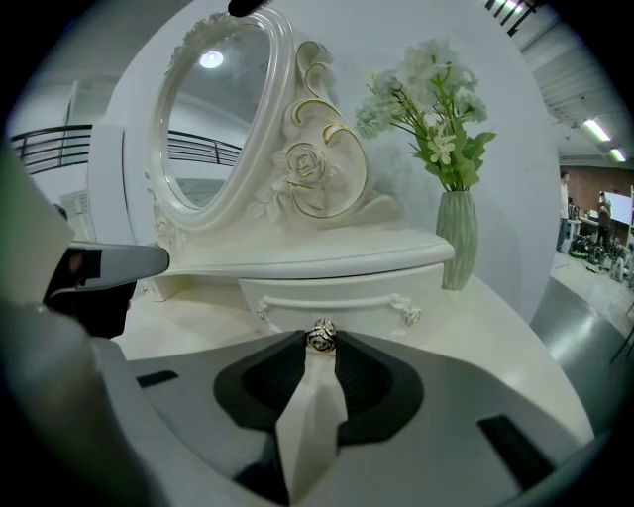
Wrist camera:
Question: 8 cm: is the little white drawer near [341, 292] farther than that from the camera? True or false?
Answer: True.

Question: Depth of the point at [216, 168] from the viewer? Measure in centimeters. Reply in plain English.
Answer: The distance between the lens and the point at [216, 168] is 327.6 cm.

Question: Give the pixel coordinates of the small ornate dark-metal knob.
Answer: [320, 335]

